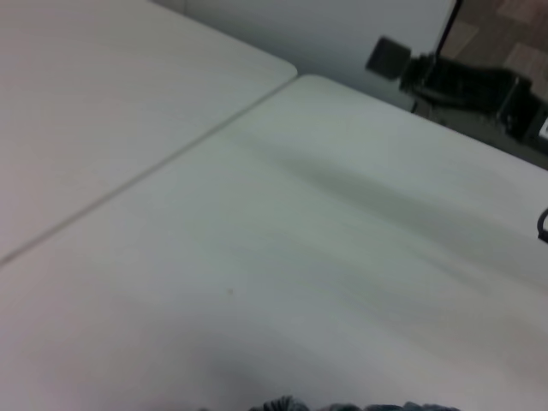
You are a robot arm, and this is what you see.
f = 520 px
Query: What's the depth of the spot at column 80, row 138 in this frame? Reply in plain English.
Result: I'd say 52.6 centimeters.
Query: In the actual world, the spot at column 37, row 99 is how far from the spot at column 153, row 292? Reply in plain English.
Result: 29.7 centimeters or so.
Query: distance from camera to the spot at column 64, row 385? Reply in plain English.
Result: 32.6 centimeters.
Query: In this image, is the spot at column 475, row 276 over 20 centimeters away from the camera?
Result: yes
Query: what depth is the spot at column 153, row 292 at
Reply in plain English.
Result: It's roughly 39.2 centimeters from the lens.
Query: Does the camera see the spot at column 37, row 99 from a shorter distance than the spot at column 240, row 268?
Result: no
